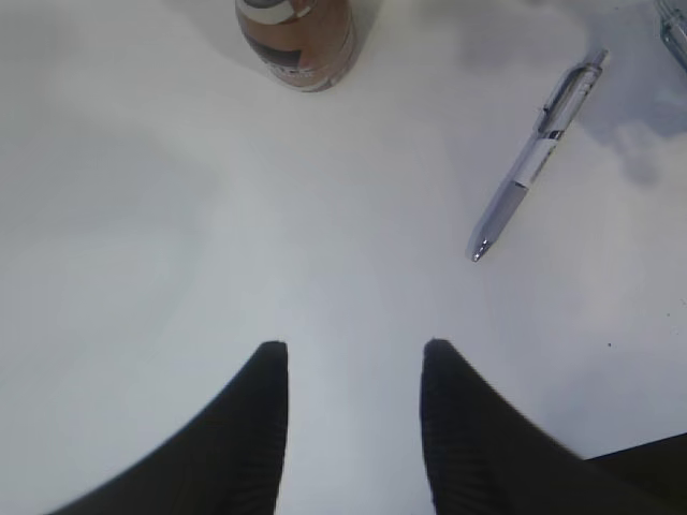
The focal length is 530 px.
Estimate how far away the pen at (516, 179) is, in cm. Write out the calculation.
True span ≈ 13.9 cm
Opposite edges: (472, 252), (592, 58)
Span in the image = √((592 - 472)² + (252 - 58)²) = 228 px
Distance = focal length · true span / span in the image = 530 · 13.9 / 228 = 32.3 cm
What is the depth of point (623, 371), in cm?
34.2
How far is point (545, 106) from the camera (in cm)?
33.1
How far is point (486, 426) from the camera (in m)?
0.08
